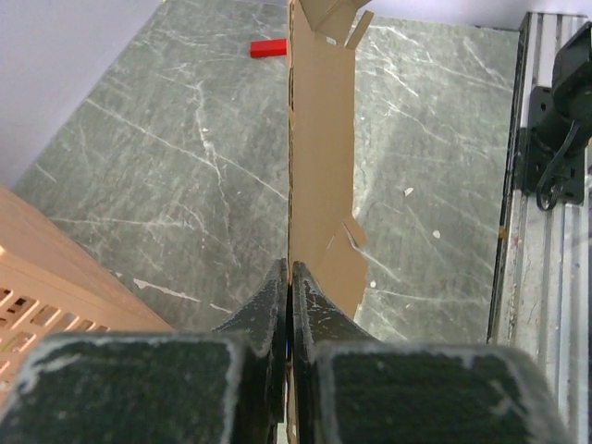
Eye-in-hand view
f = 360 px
Looking from the camera, how much further away is the surface at x=214, y=286 than the surface at x=33, y=223 (inches)? Just the number.
3.6
Looking from the camera, how much further away is the surface at x=173, y=41 than the surface at x=88, y=179 (inches)? Just the number.
5.6
I'd like the distance from the camera to the surface at x=124, y=228. (in inches) Just the number.
20.2
Estimate, in the real 3D scene, the distance from the surface at x=33, y=223 to the surface at x=88, y=179. (in inches) Just the number.
8.4
Tell me the distance between the surface at x=173, y=41 and the surface at x=408, y=197. (in inches) Just the number.
21.7
how far the surface at x=214, y=286 from the surface at x=124, y=228
(in inches) Just the number.
6.6
What depth would a depth sensor at the camera report for the surface at x=408, y=197 (inches)? Just the number.
19.3
